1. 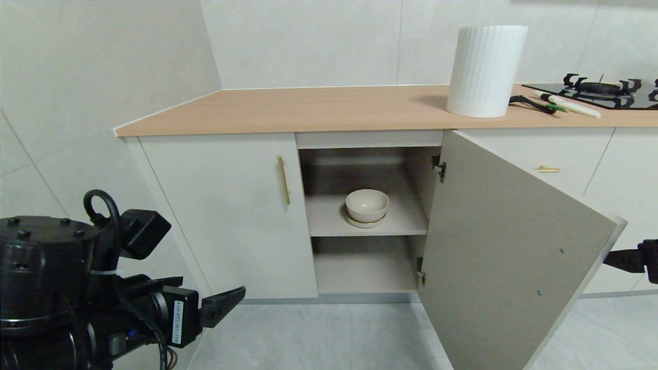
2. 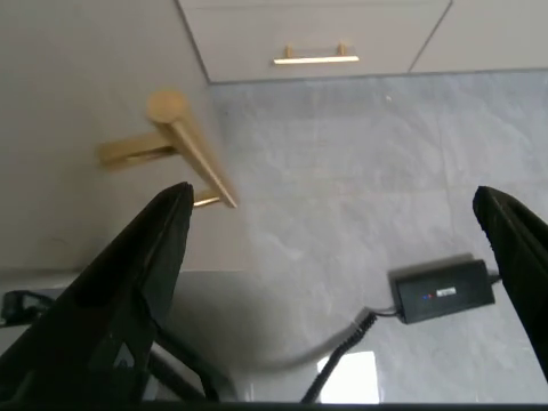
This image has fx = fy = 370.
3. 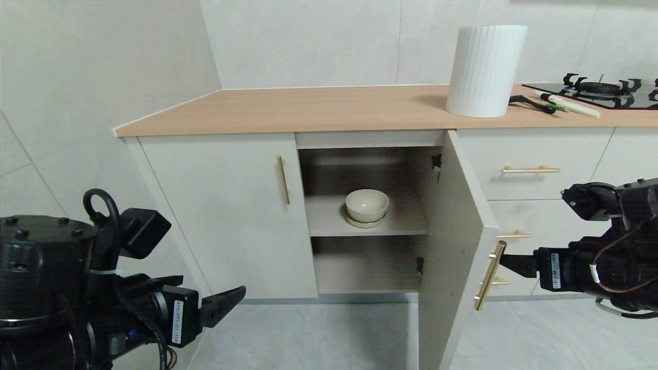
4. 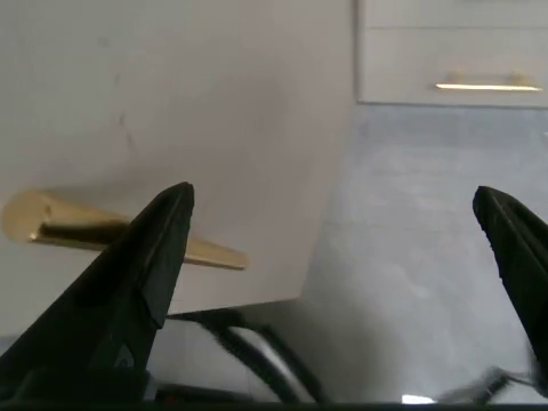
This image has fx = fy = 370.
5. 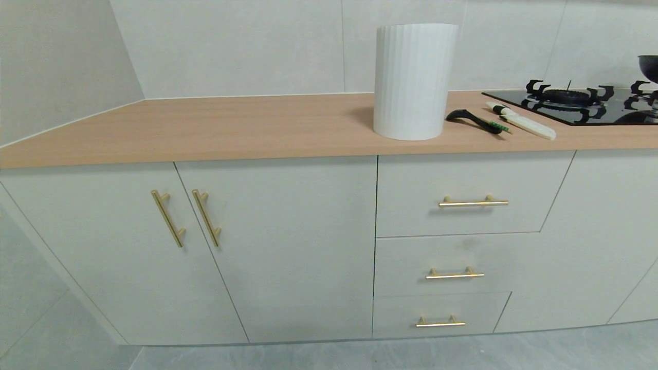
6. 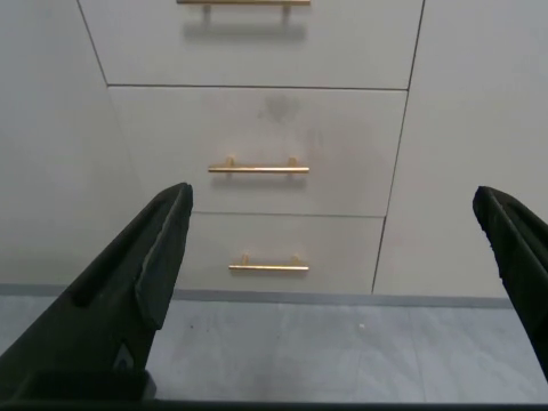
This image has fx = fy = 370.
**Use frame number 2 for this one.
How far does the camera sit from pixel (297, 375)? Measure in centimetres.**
Roughly 78.8 cm.

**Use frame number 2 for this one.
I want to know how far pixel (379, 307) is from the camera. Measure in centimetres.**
The depth is 78.6 cm.

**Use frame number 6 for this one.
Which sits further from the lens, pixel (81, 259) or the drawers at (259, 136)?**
That would be pixel (81, 259).

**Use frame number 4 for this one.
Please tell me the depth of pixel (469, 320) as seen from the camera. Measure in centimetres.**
It's roughly 69.5 cm from the lens.

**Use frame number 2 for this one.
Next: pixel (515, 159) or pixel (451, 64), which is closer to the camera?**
Pixel (451, 64) is closest.

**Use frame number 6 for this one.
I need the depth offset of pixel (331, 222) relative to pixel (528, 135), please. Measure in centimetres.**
Roughly 12.5 cm farther from the camera.

